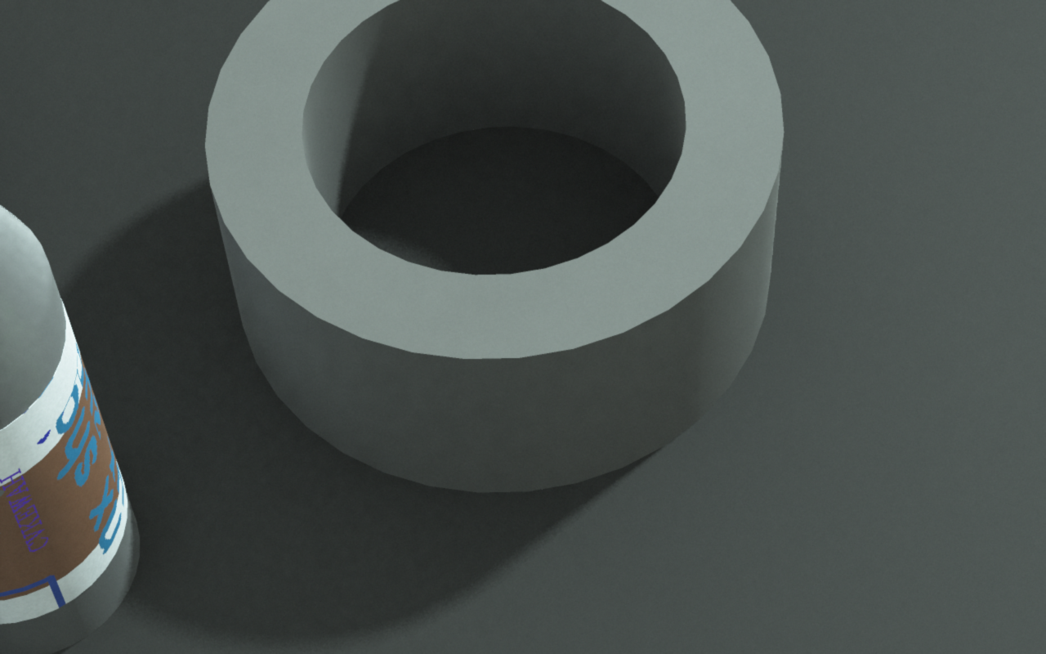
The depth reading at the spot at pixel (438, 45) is 493 mm.
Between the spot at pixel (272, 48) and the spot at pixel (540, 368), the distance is 93 mm.
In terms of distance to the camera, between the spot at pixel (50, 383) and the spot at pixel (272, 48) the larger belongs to the spot at pixel (272, 48).
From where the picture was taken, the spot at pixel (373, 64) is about 486 mm away.
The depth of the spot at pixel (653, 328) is 432 mm.
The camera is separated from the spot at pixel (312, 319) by 434 mm.
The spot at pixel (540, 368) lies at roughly 429 mm from the camera.
